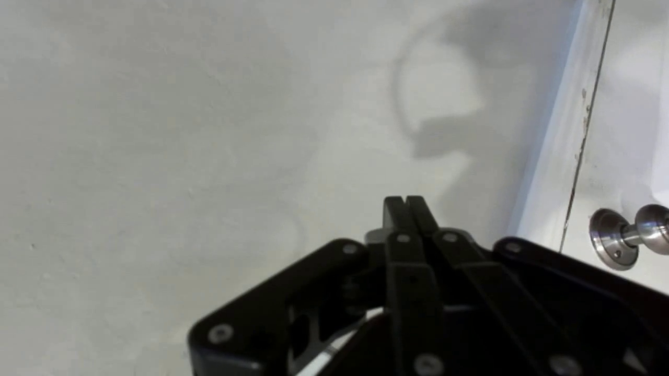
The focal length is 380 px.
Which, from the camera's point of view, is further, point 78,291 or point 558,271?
point 78,291

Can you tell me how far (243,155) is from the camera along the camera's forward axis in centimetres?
31.0

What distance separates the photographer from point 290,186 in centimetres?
32.1

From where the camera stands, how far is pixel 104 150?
0.910ft

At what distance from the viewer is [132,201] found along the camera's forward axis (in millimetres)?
279

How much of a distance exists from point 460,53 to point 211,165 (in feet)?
0.91

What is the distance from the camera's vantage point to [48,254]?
25.9cm

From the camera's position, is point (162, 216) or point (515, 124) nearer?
point (162, 216)

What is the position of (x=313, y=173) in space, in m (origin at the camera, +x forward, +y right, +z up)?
(0.329, -0.020, 0.014)

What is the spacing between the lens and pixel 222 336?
8.7 centimetres

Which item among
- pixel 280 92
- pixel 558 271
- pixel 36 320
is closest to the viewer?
pixel 558 271

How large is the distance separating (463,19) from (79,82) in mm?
360

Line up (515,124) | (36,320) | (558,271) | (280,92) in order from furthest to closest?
(515,124)
(280,92)
(36,320)
(558,271)

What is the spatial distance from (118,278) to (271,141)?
5.94 inches

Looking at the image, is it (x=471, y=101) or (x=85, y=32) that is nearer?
(x=85, y=32)

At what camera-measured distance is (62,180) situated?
26.7cm

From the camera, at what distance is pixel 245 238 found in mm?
303

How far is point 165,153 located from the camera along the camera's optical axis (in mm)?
290

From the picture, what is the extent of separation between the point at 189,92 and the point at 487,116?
0.29 m

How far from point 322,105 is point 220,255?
0.15 metres

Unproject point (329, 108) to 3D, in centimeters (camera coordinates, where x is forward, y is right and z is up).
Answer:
(34.0, -0.7, 7.2)

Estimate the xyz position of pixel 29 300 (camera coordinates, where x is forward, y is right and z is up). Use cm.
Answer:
(25.3, -20.2, -7.3)
